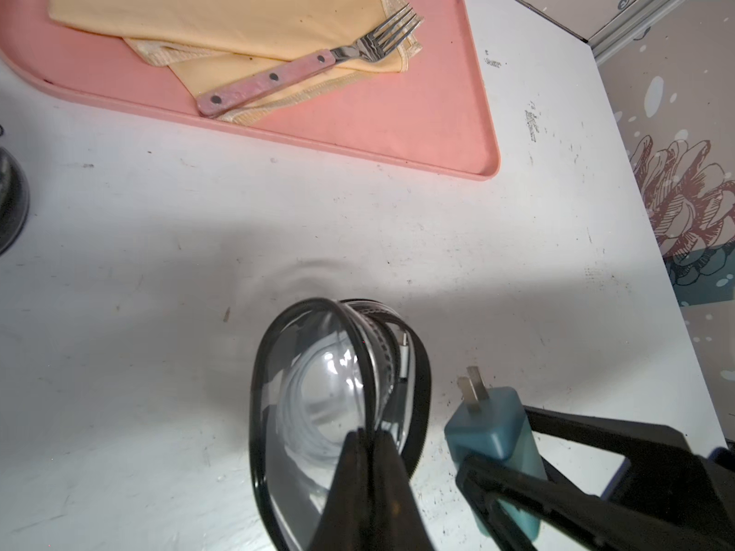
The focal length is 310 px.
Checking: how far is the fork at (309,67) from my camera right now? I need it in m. Looks like 0.233 m.
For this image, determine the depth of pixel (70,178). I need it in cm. The depth is 16.1 cm.
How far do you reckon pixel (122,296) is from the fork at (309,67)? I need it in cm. That's roughly 19.4 cm.
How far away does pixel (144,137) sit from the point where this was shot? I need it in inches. It's 7.2 in away.
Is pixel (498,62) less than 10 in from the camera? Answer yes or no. no
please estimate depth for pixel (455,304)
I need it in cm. Close to 27.2 cm.
